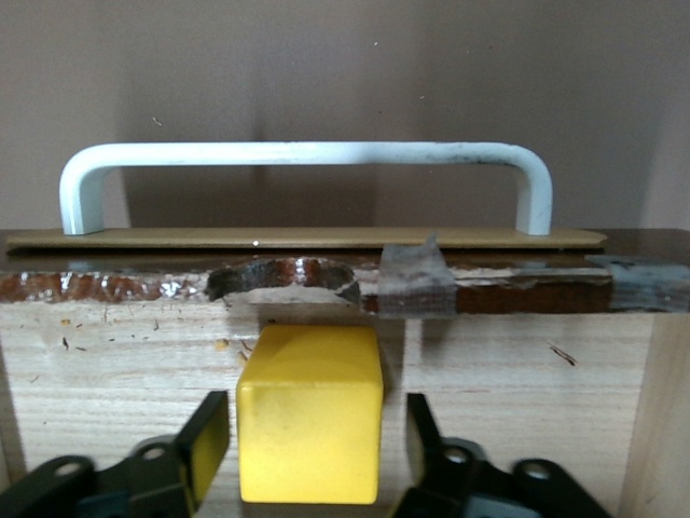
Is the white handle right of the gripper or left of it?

left

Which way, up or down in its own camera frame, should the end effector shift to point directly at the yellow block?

up

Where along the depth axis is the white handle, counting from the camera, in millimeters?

140 mm

